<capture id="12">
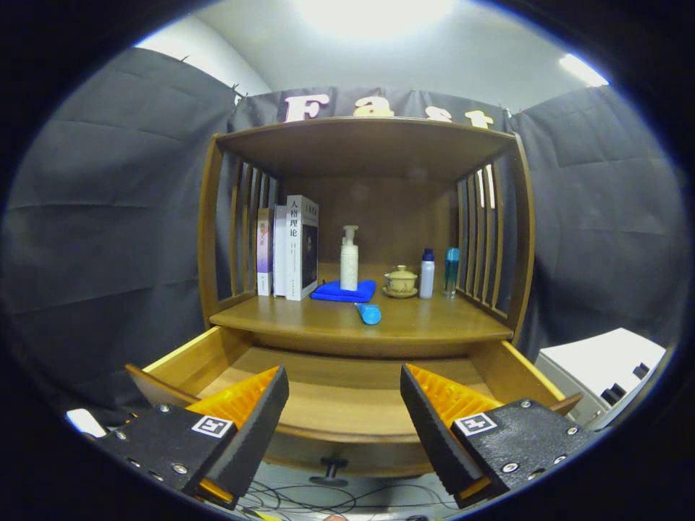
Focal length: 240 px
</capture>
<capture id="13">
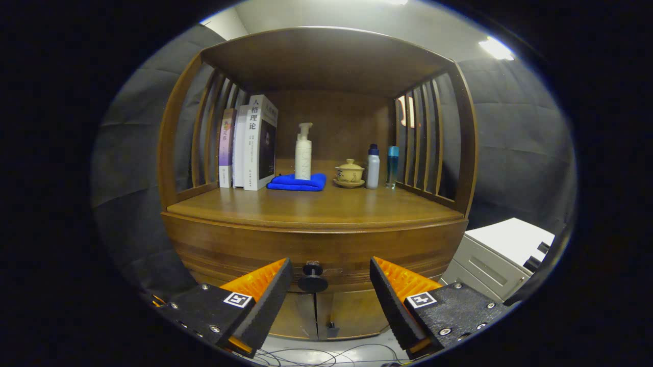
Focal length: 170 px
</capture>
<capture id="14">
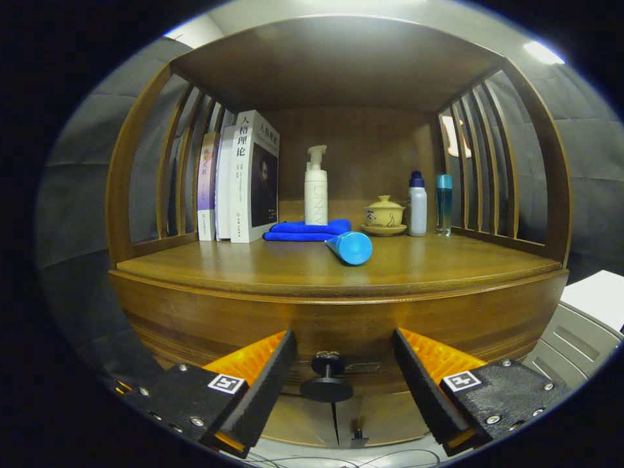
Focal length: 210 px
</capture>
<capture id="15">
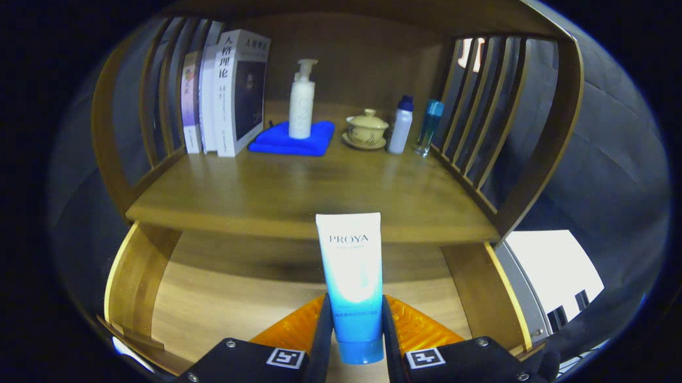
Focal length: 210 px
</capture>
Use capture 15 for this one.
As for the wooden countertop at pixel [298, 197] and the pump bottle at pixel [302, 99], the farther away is the pump bottle.
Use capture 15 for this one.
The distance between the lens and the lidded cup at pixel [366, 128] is 15 inches.
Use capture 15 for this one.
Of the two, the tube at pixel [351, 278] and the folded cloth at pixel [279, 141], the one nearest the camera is the tube.
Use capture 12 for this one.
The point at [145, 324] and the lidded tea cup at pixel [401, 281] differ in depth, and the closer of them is the lidded tea cup at pixel [401, 281].
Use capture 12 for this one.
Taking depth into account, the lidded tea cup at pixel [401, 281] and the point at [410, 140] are 14 inches apart.
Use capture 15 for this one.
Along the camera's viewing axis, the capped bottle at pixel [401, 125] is 15 inches out.
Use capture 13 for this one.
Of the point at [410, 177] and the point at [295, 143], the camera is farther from the point at [295, 143].
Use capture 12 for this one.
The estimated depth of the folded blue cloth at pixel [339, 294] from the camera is 21 inches.
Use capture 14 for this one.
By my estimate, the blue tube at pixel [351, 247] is 8 inches from the camera.
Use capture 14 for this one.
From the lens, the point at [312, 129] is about 18 inches away.
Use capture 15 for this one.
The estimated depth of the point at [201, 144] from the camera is 13 inches.
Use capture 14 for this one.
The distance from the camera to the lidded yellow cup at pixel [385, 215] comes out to 14 inches.
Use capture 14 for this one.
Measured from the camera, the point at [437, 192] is 15 inches away.
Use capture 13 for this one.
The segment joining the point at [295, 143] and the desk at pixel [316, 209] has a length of 13 inches.
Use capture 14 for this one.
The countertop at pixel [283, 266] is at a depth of 8 inches.
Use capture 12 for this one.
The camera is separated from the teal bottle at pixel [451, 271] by 22 inches.
